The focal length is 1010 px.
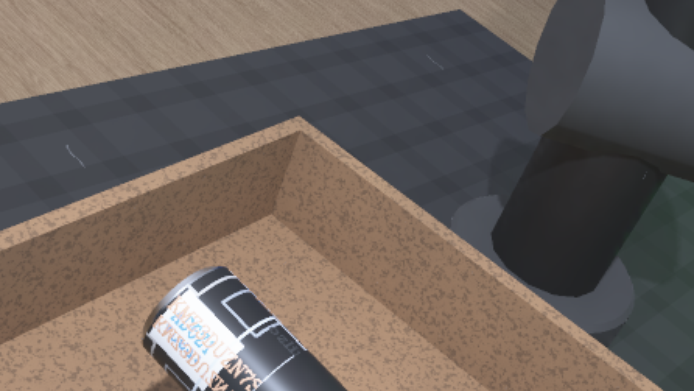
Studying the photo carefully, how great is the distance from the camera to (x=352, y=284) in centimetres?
66.3

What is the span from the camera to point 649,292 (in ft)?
2.53

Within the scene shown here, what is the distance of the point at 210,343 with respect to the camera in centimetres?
43.6

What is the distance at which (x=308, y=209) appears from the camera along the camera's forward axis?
0.67 metres

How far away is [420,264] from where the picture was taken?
2.055ft

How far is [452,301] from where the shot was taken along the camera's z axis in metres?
0.62

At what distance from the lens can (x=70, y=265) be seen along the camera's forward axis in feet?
1.77

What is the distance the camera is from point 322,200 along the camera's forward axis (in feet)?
2.17
